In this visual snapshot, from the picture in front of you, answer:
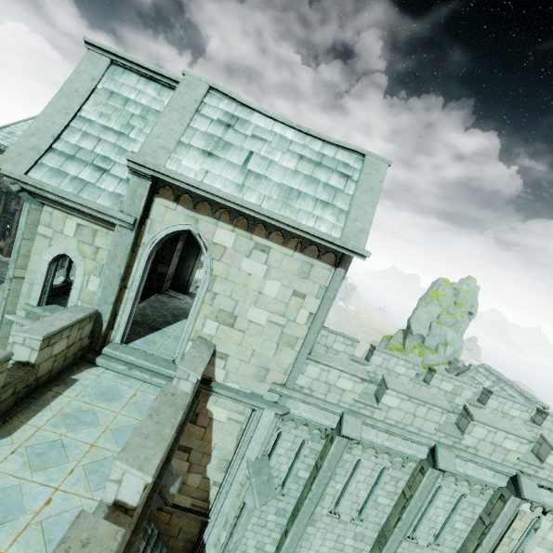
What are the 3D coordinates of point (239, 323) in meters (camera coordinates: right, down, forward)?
(-1.14, 1.47, 9.29)

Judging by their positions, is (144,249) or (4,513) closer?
(4,513)

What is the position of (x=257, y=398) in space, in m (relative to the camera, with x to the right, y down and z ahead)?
(-0.59, 3.94, 9.67)

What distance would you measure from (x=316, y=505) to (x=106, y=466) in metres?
7.41

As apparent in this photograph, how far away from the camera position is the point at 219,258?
894 centimetres

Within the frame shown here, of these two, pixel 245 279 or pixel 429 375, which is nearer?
pixel 245 279

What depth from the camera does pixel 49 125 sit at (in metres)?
8.62

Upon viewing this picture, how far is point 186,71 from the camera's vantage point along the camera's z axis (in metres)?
8.61

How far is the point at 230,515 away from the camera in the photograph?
10127mm

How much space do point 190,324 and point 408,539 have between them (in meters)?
11.3

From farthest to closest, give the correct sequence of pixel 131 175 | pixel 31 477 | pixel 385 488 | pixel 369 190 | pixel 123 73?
1. pixel 385 488
2. pixel 123 73
3. pixel 369 190
4. pixel 131 175
5. pixel 31 477

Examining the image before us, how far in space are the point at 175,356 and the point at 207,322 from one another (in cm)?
163

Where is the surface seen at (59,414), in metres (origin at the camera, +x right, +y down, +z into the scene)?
(-4.88, 3.11, 6.80)

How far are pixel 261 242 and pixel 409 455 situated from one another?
29.7 feet

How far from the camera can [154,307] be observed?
43.2ft

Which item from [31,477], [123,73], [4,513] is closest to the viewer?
[4,513]

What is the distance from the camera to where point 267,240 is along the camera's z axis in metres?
8.81

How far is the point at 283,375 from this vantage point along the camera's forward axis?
9.63 m

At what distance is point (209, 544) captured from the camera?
34.3ft

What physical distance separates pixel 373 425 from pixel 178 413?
681 centimetres

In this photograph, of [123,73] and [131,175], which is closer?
[131,175]

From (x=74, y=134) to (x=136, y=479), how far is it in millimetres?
9193

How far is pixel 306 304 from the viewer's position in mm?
9179
